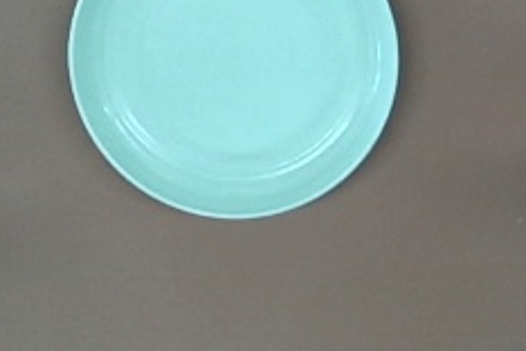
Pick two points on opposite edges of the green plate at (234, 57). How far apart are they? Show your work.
True size: about 20.0 cm
Edge pixels: (68, 58), (398, 58)
Size in pixels = 398 - 68 = 330 px
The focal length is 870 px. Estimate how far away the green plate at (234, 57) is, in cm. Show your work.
Distance from the camera = focal length * true size / size in pixels = 870 * 20.0 / 330 = 52.7 cm
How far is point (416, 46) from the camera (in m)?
0.546
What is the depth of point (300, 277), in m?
0.579
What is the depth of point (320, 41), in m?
0.540
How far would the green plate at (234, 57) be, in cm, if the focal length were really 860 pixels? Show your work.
Distance from the camera = focal length * true size / size in pixels = 860 * 20.0 / 330 = 52.1 cm
